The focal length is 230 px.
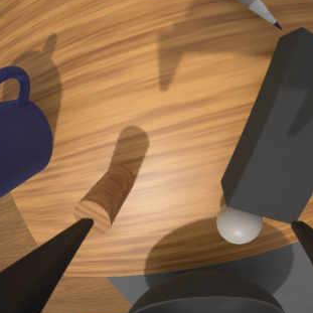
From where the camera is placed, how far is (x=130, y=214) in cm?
22.0

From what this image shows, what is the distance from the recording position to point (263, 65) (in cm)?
15.8

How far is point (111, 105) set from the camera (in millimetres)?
189

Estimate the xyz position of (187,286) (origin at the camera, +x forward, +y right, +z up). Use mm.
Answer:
(172, 22, -110)

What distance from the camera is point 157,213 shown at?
214 millimetres

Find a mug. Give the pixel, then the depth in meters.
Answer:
(3, 138), 0.146 meters

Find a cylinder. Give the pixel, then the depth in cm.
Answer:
(106,198), 15.2 cm

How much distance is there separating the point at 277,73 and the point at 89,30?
0.16 metres

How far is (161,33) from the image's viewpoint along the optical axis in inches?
6.46

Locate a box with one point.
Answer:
(292, 128)

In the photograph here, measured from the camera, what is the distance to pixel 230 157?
187 millimetres

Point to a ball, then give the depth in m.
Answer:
[238,224], 0.164 m

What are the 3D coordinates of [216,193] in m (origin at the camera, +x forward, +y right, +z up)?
(0.199, 0.053, -0.034)

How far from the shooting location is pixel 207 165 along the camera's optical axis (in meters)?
0.19

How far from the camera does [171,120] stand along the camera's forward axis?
18.5cm

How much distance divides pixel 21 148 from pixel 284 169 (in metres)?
0.20

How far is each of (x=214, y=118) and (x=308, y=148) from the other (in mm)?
78
